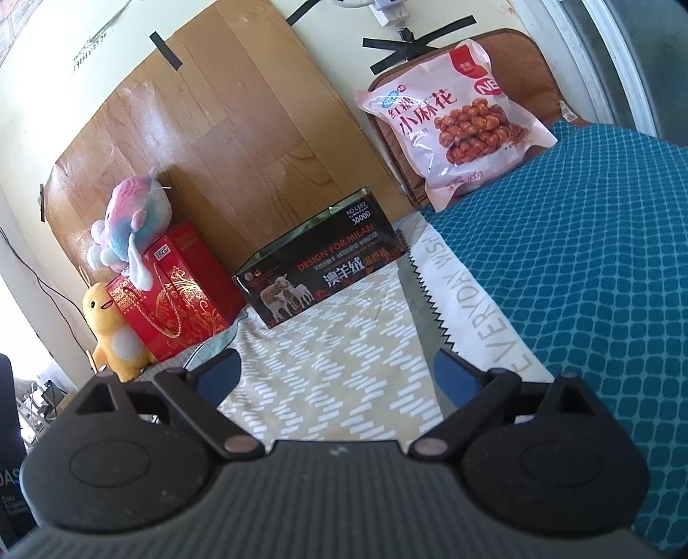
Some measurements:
Input: In three-dimensional space, how far apart are the pink snack bag located at (456, 116) and the surface at (311, 514)?
Output: about 42.9 centimetres
Input: Which object has the greater depth, the pink snack bag located at (456, 116) or the surface at (497, 78)?
Output: the surface at (497, 78)
Input: Which is nearer to us in this shot, the surface at (152, 267) or the surface at (176, 394)?
Output: the surface at (176, 394)
Input: For this image, determine the depth of the surface at (232, 206).
Output: about 53.1 centimetres
Input: How far away from the viewer does the surface at (415, 56) sit?
Output: about 42.2 centimetres
Input: What's the range from the camera to the surface at (416, 532)?
Output: about 3.5 centimetres
